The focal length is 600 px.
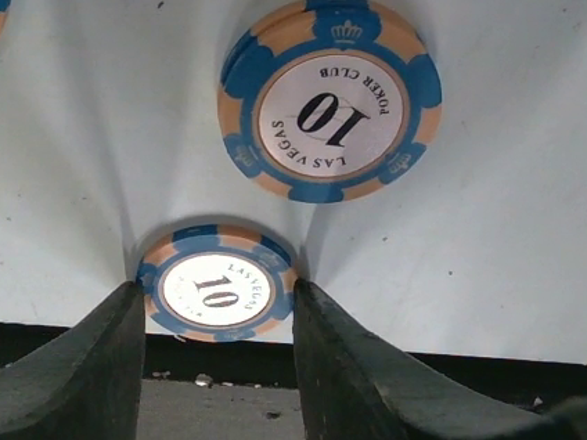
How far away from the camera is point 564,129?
12.3cm

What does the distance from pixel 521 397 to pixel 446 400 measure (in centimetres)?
12.3

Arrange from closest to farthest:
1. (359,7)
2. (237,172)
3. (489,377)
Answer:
(359,7) → (237,172) → (489,377)

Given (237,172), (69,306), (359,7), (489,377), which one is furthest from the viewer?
(489,377)

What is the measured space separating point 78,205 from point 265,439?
108 millimetres

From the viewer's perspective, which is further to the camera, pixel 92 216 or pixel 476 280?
pixel 476 280

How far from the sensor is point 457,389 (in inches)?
3.43

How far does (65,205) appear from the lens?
128 millimetres

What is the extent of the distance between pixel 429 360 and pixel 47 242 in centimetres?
11.1

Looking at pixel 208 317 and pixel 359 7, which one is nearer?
pixel 359 7

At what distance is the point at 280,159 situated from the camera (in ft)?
0.383

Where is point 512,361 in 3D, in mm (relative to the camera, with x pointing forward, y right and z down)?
(183, 64, 42)

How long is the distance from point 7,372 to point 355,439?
2.06 inches

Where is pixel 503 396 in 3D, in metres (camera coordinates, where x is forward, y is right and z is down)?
(0.187, 0.063, 0.053)

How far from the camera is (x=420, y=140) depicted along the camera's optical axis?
116mm

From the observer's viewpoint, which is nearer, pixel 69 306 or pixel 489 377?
pixel 69 306

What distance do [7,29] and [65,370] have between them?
0.061m

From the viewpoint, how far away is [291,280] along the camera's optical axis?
0.146m

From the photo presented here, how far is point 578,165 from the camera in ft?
0.425

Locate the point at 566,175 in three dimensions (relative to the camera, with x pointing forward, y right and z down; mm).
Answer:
(131, 56, -9)

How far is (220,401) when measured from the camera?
18.0 centimetres

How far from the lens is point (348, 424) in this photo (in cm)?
8.4

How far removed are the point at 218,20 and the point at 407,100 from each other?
3.6cm
